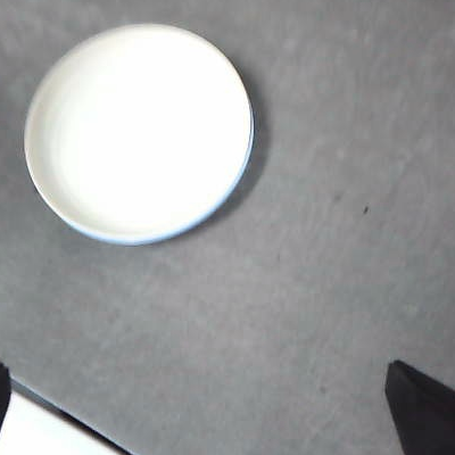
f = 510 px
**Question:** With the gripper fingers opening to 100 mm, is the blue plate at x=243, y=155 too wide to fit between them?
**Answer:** Yes

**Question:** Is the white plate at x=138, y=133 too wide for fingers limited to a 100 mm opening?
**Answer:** Yes

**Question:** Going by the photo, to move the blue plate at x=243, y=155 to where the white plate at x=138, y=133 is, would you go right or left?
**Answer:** Left

